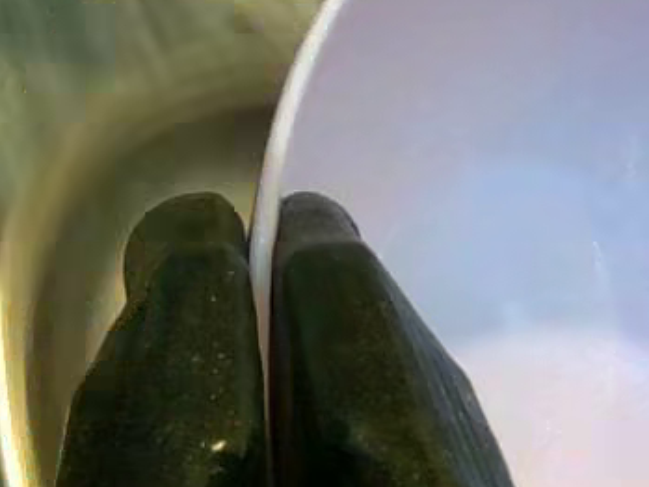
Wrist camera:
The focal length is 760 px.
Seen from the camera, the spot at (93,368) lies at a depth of 6.6 centimetres.
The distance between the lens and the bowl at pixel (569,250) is 14.1 centimetres.
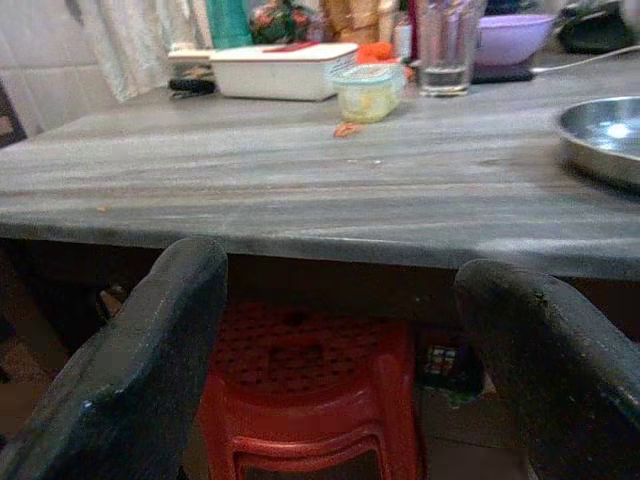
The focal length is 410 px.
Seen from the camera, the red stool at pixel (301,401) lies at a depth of 47.7 centimetres.
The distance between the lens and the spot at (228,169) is 37.7 centimetres.
